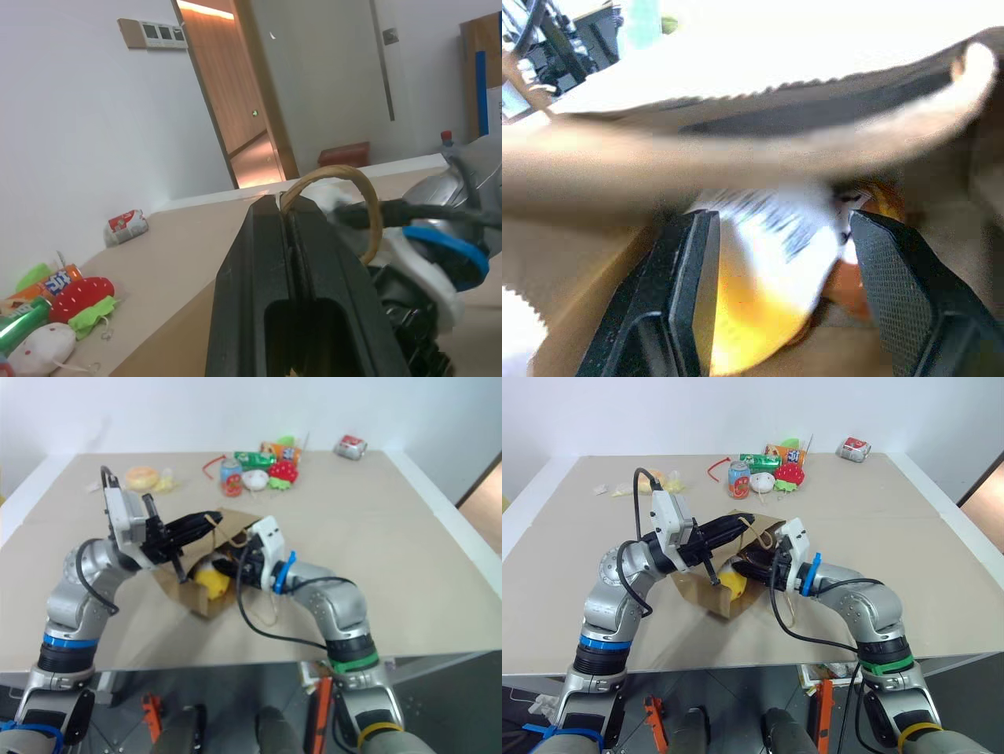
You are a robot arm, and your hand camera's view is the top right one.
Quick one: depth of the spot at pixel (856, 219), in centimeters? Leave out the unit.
9.5
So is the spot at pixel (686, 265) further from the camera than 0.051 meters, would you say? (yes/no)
Yes.
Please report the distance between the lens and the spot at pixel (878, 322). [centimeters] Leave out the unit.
8.4
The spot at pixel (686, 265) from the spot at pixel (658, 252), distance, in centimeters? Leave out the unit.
0.8
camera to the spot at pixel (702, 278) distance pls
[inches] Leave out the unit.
2.9
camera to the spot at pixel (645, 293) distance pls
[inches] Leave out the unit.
2.4
